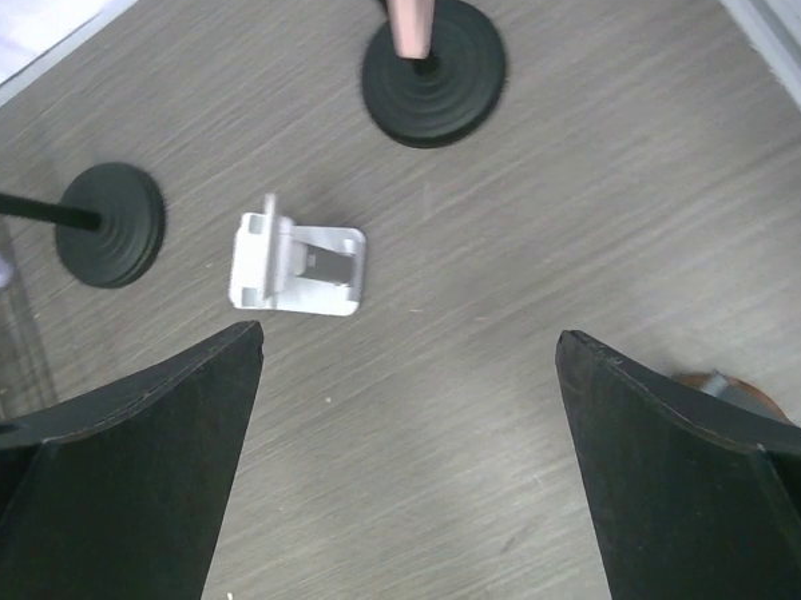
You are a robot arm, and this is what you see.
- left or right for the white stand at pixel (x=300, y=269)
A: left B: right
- A
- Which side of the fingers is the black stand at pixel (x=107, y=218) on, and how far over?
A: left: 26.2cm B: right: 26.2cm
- A
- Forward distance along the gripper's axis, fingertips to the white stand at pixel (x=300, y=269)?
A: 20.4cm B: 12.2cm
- B
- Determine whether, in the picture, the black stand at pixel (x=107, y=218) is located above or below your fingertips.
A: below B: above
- B
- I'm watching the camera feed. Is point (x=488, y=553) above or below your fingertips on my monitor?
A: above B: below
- B
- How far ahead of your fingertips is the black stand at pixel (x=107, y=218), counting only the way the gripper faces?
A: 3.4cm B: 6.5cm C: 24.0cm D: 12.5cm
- C
